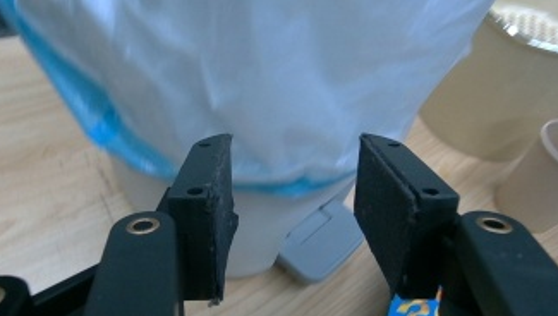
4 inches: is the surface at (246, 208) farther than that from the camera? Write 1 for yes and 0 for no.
1
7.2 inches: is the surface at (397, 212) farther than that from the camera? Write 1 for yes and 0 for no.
0
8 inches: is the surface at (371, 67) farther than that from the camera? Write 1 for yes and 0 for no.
0
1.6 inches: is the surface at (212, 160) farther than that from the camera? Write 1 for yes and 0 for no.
1
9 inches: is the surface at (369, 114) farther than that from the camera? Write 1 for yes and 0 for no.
0
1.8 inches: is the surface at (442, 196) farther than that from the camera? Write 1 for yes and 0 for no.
1
